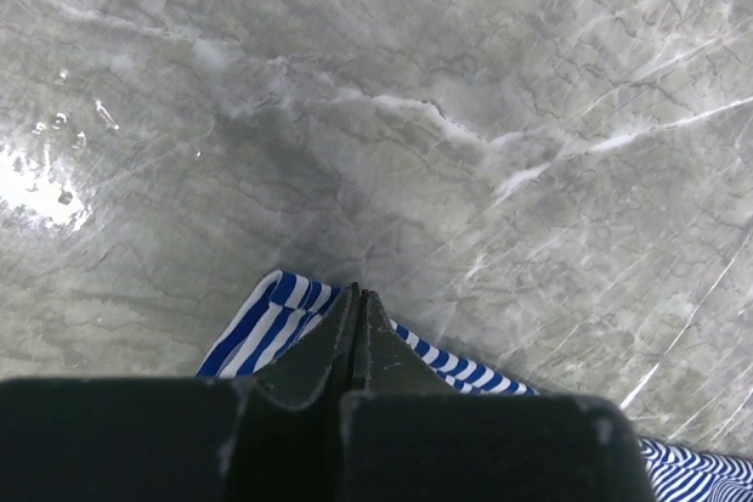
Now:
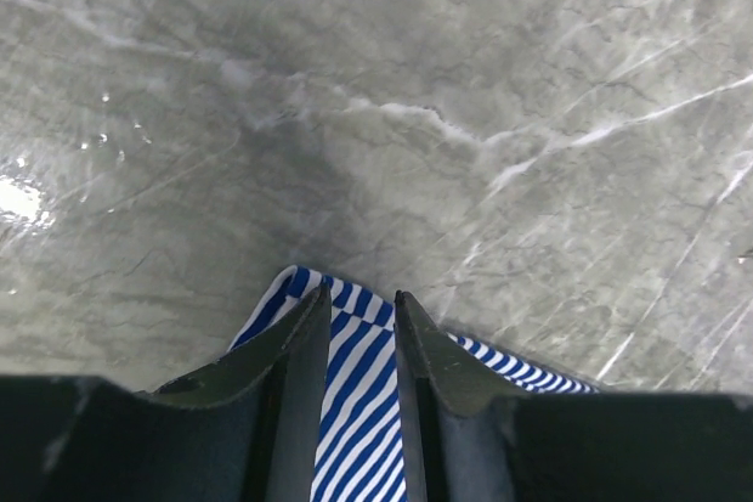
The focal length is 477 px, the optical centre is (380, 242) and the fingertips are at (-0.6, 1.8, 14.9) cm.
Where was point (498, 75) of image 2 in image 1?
[507, 69]
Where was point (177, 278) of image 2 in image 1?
[145, 277]
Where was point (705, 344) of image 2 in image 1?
[741, 380]
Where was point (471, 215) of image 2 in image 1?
[474, 223]
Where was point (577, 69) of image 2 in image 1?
[597, 66]
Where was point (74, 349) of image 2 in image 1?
[30, 349]
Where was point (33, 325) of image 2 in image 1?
out of view
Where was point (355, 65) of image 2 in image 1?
[344, 50]
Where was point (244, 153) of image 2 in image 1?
[220, 143]
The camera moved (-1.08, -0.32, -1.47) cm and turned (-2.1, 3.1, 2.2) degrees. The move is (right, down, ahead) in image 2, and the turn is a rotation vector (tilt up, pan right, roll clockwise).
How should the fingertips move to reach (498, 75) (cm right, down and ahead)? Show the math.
In image 1: (507, 69)
Lens distortion: small
With the camera's turn undone = (507, 69) rotated by (2.1, -3.1, -2.2) degrees = (474, 47)
Shift in y = 47 − 75 = -28 px
Pixels from centre = 47 − 242 = -195 px
Depth = (focal length × move down − pixels from centre × move ahead) ÷ shift = (477 × (-0.32) − (-195) × (-1.47)) ÷ (-28) = (-152.64 − 286.65) ÷ (-28) = -439.29 ÷ (-28) = 15.7 cm
Right of the camera = (x − centre x) × depth ÷ focal length = (498 − 380) × 15.7 ÷ 477 = 3.9 cm
Down from the camera = (y − centre y) × depth ÷ focal length = (75 − 242) × 15.7 ÷ 477 = -5.5 cm
From the fingertips = (right, down, depth) − fingertips = (3.9, -5.5, 15.7) − (-0.6, 1.8, 14.9) = (4.5, -7.3, 0.8) cm
Between the fingers? no
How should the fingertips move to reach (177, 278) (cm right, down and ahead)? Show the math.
In image 1: (145, 277)
Lens distortion: small
With the camera's turn undone = (145, 277) rotated by (2.1, -3.1, -2.2) degrees = (114, 270)
Shift in x = 114 − 177 = -63 px
Pixels from centre = 114 − 380 = -266 px
Depth = (focal length × move right − pixels from centre × move ahead) ÷ shift = (477 × (-1.08) − (-266) × (-1.47)) ÷ (-63) = (-515.16 − 391.02) ÷ (-63) = -906.18 ÷ (-63) = 14.4 cm
Right of the camera = (x − centre x) × depth ÷ focal length = (177 − 380) × 14.4 ÷ 477 = -6.1 cm
Down from the camera = (y − centre y) × depth ÷ focal length = (278 − 242) × 14.4 ÷ 477 = 1.1 cm
From the fingertips = (right, down, depth) − fingertips = (-6.1, 1.1, 14.4) − (-0.6, 1.8, 14.9) = (-5.5, -0.7, -0.5) cm
Between the fingers? no
